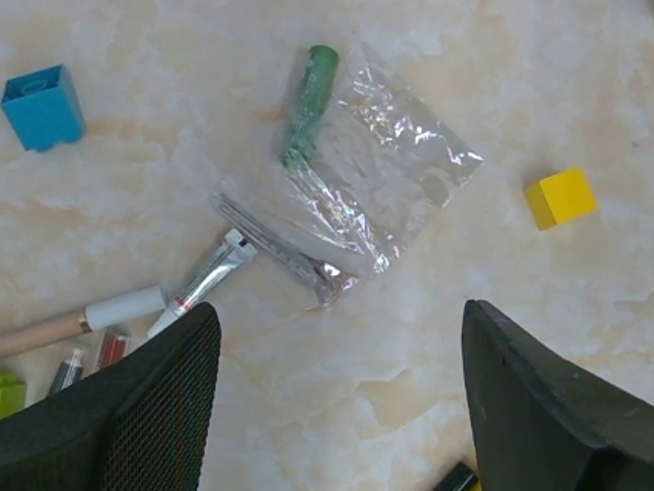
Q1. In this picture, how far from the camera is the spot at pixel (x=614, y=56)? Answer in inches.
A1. 15.2

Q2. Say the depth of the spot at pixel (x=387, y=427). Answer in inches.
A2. 13.9

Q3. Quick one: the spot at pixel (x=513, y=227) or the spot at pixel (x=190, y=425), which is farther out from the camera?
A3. spot at pixel (x=513, y=227)

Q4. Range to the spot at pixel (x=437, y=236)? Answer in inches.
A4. 14.5

